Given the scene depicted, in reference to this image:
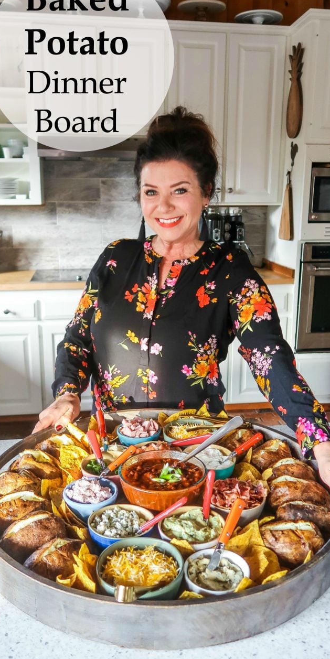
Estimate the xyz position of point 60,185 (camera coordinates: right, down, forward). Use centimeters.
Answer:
(-67, -92, 319)

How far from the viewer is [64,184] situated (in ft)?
10.5

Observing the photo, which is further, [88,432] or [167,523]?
[88,432]

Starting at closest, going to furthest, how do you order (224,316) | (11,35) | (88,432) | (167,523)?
1. (167,523)
2. (88,432)
3. (224,316)
4. (11,35)

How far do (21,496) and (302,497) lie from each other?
18.3 inches

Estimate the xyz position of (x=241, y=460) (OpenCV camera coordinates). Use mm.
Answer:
(155, 265, 1028)

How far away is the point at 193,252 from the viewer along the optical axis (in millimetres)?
1441

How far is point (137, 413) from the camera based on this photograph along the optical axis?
121 centimetres

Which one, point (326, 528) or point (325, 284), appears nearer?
point (326, 528)

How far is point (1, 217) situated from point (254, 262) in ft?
5.66

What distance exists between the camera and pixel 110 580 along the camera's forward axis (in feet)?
2.22

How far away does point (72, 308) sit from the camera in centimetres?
287

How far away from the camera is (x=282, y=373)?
3.65 ft

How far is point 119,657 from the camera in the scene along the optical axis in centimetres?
63

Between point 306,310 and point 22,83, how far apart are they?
2.09m

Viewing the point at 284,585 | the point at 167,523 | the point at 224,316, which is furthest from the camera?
the point at 224,316

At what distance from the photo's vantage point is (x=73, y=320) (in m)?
1.48

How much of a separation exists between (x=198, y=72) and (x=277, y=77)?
1.57 ft

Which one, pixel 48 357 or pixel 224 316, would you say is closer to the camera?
pixel 224 316

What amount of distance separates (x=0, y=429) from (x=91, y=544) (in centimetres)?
236

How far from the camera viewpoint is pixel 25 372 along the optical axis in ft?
9.55

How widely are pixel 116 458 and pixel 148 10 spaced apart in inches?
111

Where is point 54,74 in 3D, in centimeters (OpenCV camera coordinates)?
(-59, -137, 267)
